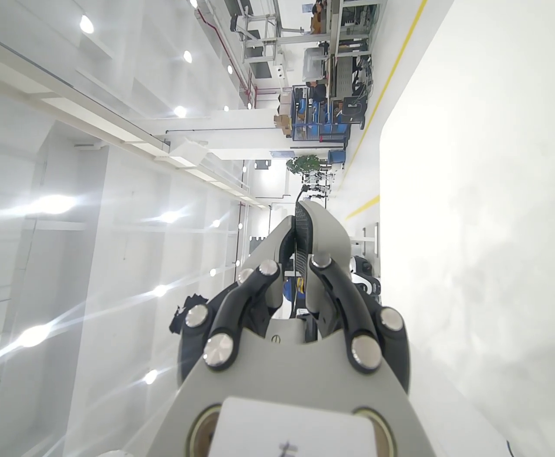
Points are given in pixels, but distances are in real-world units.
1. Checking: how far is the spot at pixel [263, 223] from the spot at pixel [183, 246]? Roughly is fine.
Straight line: 330 centimetres.
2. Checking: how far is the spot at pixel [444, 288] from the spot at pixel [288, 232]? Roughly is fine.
Straight line: 32 centimetres.
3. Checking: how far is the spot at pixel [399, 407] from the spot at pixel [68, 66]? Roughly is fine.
Straight line: 612 centimetres.
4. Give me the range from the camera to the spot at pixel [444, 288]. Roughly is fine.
30 centimetres or so.
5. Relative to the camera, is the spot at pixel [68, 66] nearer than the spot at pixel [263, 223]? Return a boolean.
True
